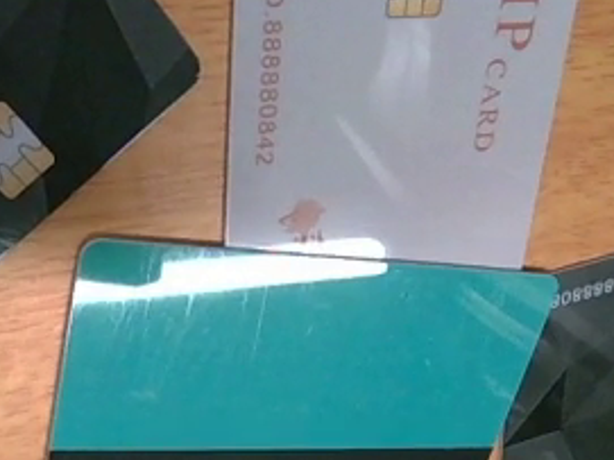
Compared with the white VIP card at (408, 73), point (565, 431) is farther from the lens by 0.04 meters.
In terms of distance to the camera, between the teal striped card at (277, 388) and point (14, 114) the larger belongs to the teal striped card at (277, 388).
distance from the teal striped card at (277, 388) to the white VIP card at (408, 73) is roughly 0.05 meters
